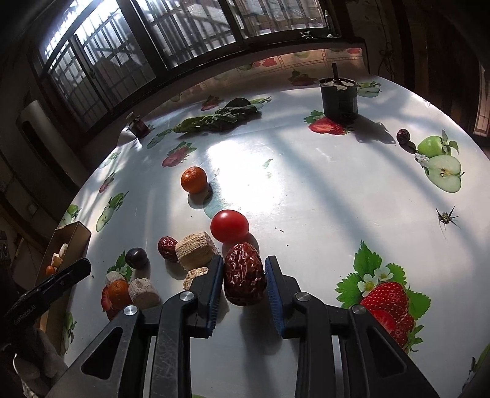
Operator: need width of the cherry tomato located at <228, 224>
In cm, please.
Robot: Probably around 3.2 centimetres.
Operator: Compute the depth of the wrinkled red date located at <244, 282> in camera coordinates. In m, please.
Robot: The wrinkled red date located at <244, 282> sits about 0.107 metres away.
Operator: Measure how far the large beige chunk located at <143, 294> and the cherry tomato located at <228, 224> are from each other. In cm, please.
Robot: Estimated: 9.9 centimetres.
